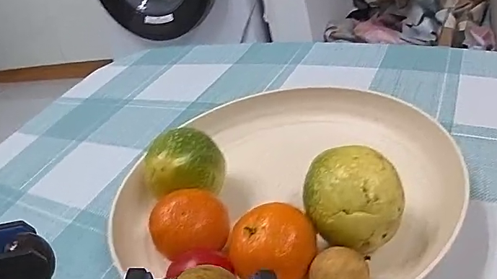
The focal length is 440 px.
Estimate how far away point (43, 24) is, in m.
1.762
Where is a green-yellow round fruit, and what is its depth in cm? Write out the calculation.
Location: (353, 190)
Endpoints: (340, 244), (368, 147)
Apparent size = sqrt((368 - 340)^2 + (244 - 147)^2) = 101 px
Real size: about 4.5 cm
Depth = focal length * real size / apparent size = 440 * 4.5 / 101 = 19.6 cm
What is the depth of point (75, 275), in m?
0.258
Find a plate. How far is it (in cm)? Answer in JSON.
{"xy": [269, 135], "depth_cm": 30.2}
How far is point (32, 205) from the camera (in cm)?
33.4
